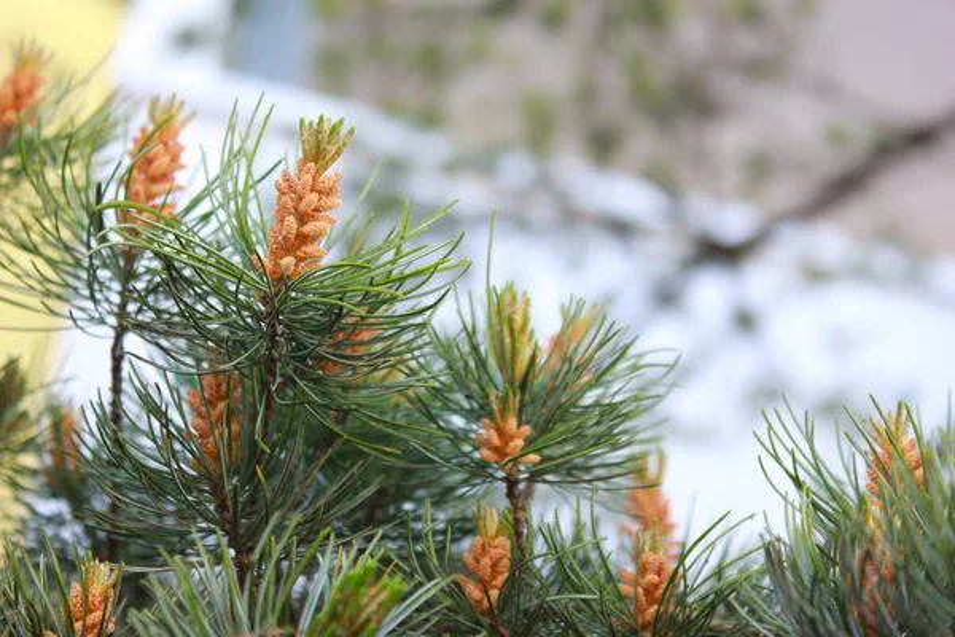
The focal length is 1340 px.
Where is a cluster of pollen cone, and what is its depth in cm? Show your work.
Position in the image: (648, 548)
Endpoints: (645, 629), (661, 456)
Size in the image = √((661 - 645)² + (629 - 456)²) = 174 px
Real size ≈ 6.0 cm
Distance from the camera = focal length × real size / size in the image = 1340 × 6.0 / 174 = 46.2 cm
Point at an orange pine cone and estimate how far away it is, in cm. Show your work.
Position in the image: (306, 204)
Endpoints: (279, 285), (330, 125)
Size in the image = √((330 - 279)² + (285 - 125)²) = 168 px
Real size ≈ 5.3 cm
Distance from the camera = focal length × real size / size in the image = 1340 × 5.3 / 168 = 42.3 cm
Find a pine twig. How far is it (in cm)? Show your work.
Position in the image: (518, 513)
Endpoints: (511, 472), (522, 561)
Size in the image = √((522 - 511)² + (561 - 472)²) = 90 px
Real size ≈ 3.1 cm
Distance from the camera = focal length × real size / size in the image = 1340 × 3.1 / 90 = 46.2 cm
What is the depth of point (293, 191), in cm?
42.2
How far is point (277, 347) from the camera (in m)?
0.425
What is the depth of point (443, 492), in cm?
50.4
